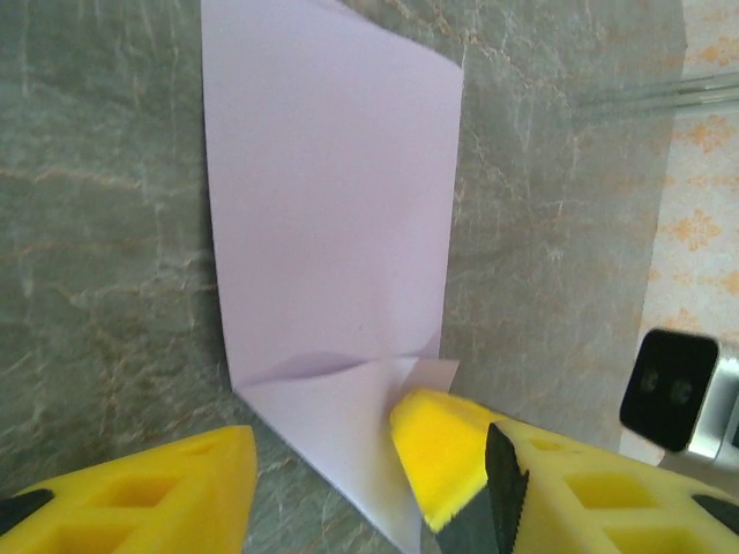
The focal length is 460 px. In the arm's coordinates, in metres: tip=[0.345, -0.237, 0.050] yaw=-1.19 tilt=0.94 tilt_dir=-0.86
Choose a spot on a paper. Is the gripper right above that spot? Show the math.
Paper: pixel (331, 114)
Where the gripper would land: (254, 398)
Gap right in the picture: about 0.030 m
Gap up in the picture: about 0.073 m
Picture right, in the arm's axes = (cos(yaw), sin(yaw)) = (cos(-1.19), sin(-1.19)) = (0.372, -0.928)
Picture up, in the arm's axes = (-sin(yaw), cos(yaw)) = (0.928, 0.372)
Move = gap right * picture right + gap up * picture up = 0.030 * (0.372, -0.928) + 0.073 * (0.928, 0.372) = (0.079, -0.001) m
New position = tip + move = (0.345, -0.237) + (0.079, -0.001) = (0.424, -0.238) m
Distance to move = sqrt(0.079^2 + (-0.001)^2) = 0.079 m
Lined up (within 0.02 m)? 0.079 >= 0.02, so no
